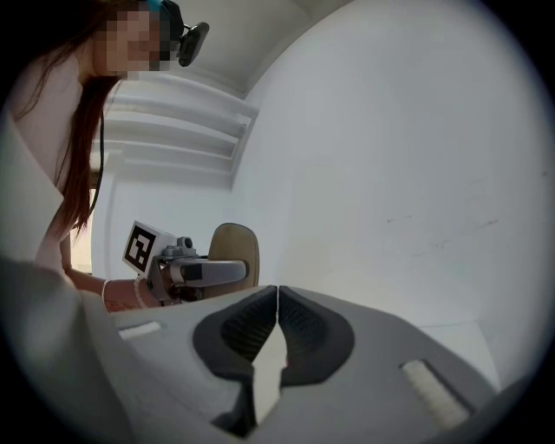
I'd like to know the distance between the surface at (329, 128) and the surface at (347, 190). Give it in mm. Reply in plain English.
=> The Euclidean distance from the surface at (329, 128) to the surface at (347, 190) measures 269mm.
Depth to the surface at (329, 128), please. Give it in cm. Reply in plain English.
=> Looking through the camera, the surface at (329, 128) is about 43.7cm away.
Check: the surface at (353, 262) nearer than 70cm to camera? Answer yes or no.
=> Yes.
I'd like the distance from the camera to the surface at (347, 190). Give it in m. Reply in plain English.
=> Along the camera's viewing axis, the surface at (347, 190) is 0.399m out.
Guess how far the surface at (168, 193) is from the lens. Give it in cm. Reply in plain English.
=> From the viewpoint of this photo, the surface at (168, 193) is 80.6cm away.
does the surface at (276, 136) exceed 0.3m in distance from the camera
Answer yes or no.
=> Yes.
